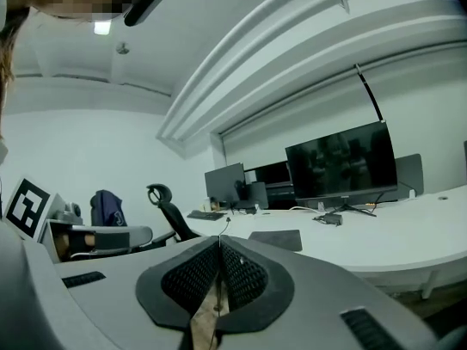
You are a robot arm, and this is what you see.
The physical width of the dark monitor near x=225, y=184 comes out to 13.5in.
